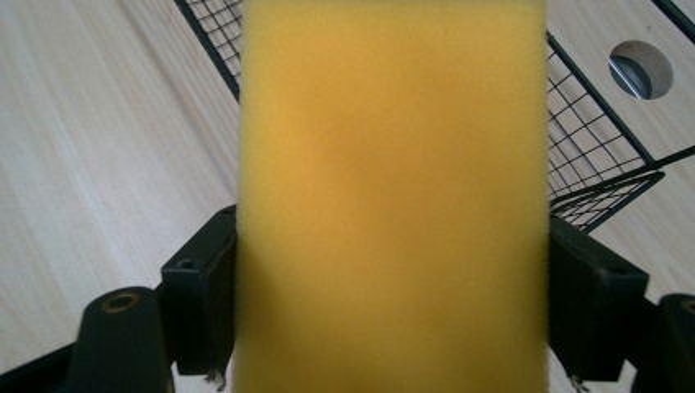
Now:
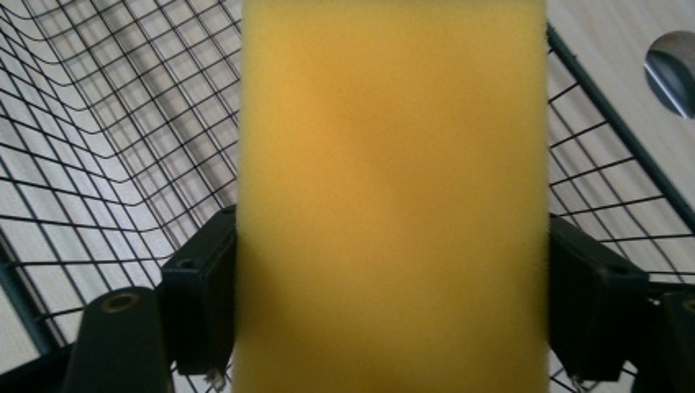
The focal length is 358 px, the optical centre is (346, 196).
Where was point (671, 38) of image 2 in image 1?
[628, 45]
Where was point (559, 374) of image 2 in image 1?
hidden
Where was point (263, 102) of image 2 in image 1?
moved
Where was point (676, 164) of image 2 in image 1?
[633, 129]
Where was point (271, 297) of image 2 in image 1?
moved
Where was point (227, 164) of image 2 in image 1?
hidden
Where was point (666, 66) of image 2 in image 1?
[627, 66]
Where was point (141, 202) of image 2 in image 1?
hidden
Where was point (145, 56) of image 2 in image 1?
hidden
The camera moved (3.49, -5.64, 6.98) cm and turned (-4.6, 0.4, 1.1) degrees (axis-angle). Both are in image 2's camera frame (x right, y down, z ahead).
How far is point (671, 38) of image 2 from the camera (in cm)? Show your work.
Match in image 1: (628, 45)
Lens distortion: small
With the camera's turn undone = (628, 45) rotated by (4.6, -0.4, -1.1) degrees = (632, 5)
Shift in x = 632 - 671 = -39 px
Pixels from centre = 632 - 346 = 286 px
Depth = (focal length × move right - pixels from centre × move ahead) / shift = (358 × 3.49 - 286 × 6.98) / (-39) = (1249.42 - 1996.28) / (-39) = -746.86 / (-39) = 19.2 cm
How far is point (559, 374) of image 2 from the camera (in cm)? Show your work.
Match in image 1: hidden, so can't triangulate
Depth by eye ≈ 16.2 cm
